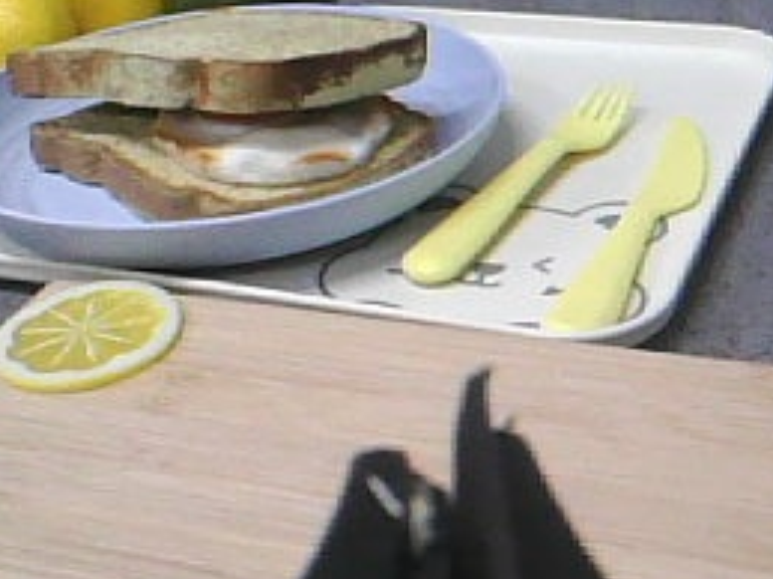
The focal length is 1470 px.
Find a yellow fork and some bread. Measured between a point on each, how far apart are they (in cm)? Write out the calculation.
Yellow fork: at (437, 261), depth ≈ 49.9 cm
Bread: at (225, 61), depth ≈ 50.5 cm
Difference across the image ≈ 10.0 cm
Depth difference = 50.5 − 49.9 = 0.6 cm
Total distance = √(difference across the image² + depth difference²) = √(10.0² + 0.6²) = 10.0 cm
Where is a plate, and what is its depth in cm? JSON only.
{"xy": [19, 186], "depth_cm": 56.8}
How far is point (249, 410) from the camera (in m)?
0.416
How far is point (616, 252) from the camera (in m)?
0.500
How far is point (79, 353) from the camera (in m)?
0.445
